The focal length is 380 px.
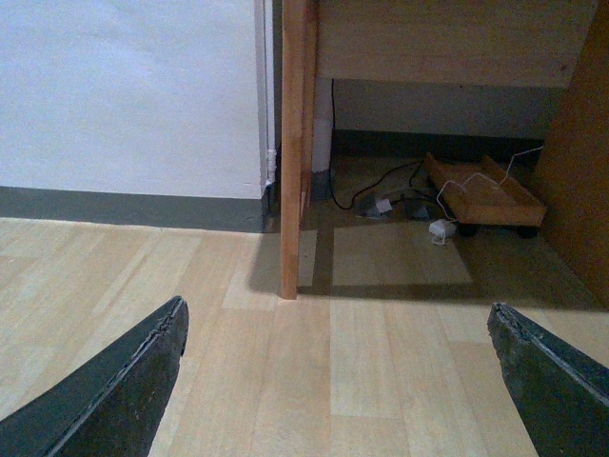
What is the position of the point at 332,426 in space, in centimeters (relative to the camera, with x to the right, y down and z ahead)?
(4.6, 31.3, 61.5)

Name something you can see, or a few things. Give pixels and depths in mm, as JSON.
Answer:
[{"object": "wood floor", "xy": [381, 363], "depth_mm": 726}]

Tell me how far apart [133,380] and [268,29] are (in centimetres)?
98.4

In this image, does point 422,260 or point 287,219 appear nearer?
point 287,219

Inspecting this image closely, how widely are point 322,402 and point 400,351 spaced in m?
0.197

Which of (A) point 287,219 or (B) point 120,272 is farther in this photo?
(B) point 120,272

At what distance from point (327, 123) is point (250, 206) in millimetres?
376

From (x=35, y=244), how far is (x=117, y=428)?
3.978ft

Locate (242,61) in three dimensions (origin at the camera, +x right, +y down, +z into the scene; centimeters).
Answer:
(-14.7, -41.0, 89.9)

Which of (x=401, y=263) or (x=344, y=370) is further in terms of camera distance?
(x=401, y=263)

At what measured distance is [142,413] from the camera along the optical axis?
0.257ft

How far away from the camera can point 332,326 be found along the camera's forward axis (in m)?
0.813

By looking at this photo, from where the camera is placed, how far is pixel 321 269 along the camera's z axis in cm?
98.1

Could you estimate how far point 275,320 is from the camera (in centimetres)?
82.3

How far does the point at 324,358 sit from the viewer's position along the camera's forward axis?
735 millimetres

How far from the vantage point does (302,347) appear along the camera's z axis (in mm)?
758

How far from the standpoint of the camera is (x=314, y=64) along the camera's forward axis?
3.006 ft

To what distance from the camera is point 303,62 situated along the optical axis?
63.6 cm
